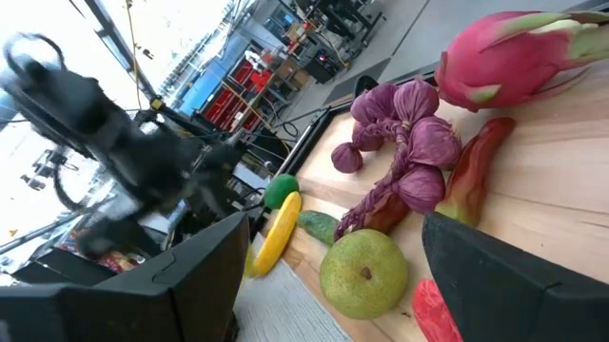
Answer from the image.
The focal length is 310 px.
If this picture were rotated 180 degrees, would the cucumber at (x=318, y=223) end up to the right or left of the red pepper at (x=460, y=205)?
Right.

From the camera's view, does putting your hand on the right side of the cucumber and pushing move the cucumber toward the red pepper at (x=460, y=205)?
No.

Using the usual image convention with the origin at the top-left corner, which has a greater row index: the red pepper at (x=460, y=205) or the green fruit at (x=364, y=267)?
The green fruit.

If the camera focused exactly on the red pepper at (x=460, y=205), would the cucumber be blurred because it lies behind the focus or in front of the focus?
Behind the focus.

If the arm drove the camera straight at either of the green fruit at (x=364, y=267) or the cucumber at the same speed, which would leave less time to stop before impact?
The green fruit.

